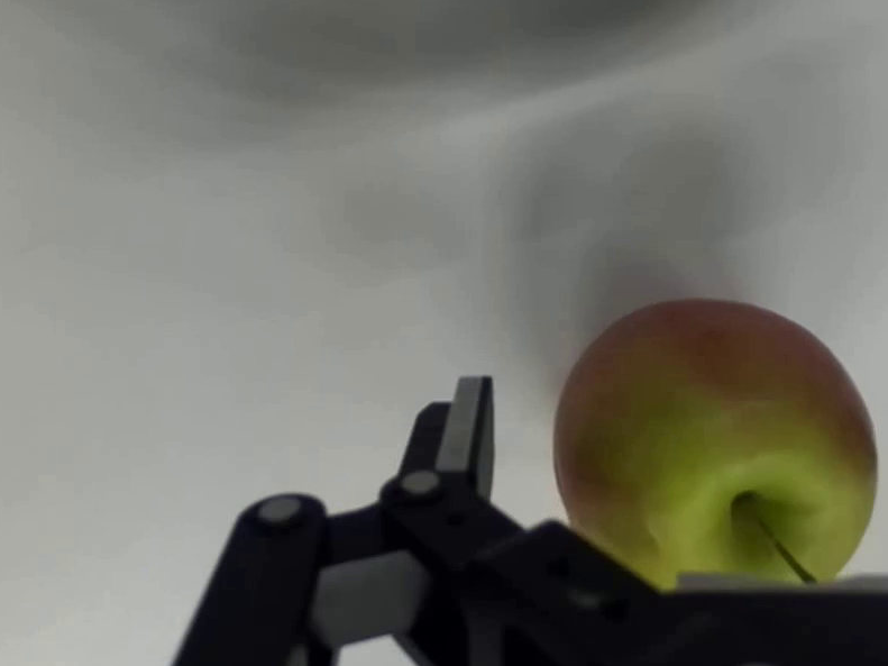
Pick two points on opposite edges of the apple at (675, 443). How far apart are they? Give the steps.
Actual size ≈ 6.2 cm
Edge pixels: (553, 447), (873, 438)
Size in the image = sqrt((873 - 553)^2 + (447 - 438)^2) = 320 px
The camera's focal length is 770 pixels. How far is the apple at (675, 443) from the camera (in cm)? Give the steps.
Depth = focal length * actual size / size in the image = 770 * 6.2 / 320 = 14.9 cm
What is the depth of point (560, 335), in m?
0.192
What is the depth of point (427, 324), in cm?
18.7
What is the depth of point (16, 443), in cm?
18.3
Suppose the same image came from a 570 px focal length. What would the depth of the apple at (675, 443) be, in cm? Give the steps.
Depth = focal length * actual size / size in the image = 570 * 6.2 / 320 = 11.0 cm
